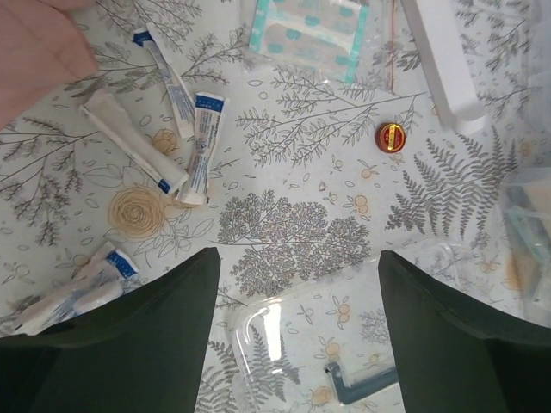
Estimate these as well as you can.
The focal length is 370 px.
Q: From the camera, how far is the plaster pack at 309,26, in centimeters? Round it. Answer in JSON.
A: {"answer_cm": 29}
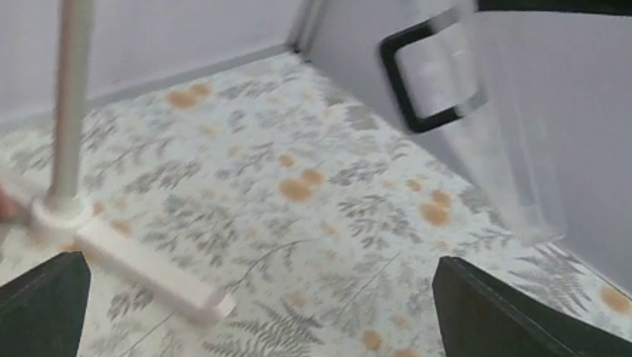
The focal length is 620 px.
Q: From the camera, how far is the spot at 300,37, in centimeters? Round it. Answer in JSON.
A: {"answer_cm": 104}
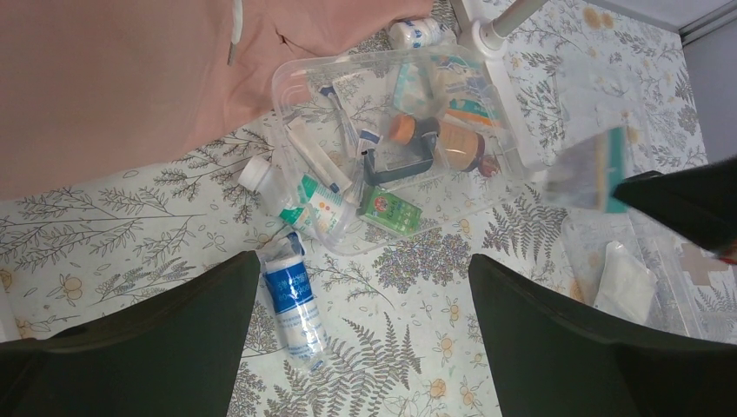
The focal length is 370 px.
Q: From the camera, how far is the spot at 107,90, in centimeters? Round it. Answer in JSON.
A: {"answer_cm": 17}
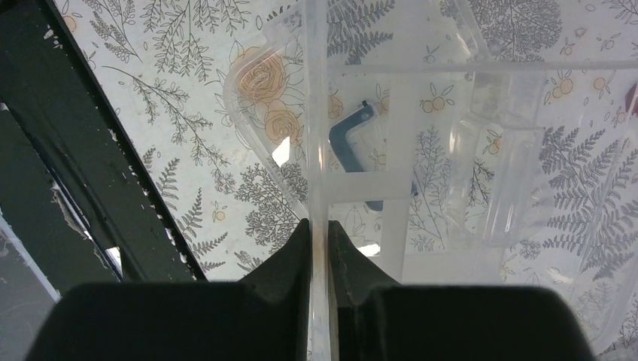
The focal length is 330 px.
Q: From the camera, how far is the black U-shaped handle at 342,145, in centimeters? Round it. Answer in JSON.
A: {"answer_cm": 25}
